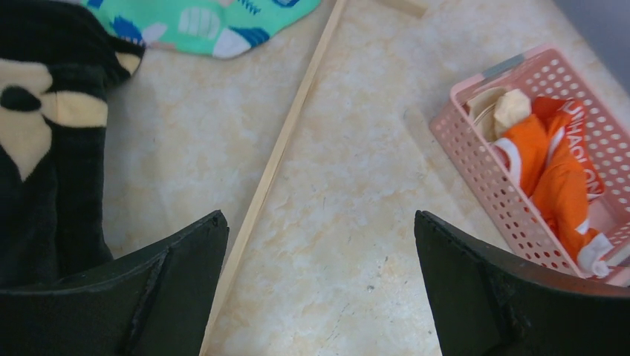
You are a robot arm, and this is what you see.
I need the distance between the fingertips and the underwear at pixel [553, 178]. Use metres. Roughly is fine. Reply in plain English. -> About 0.38 m straight-line.
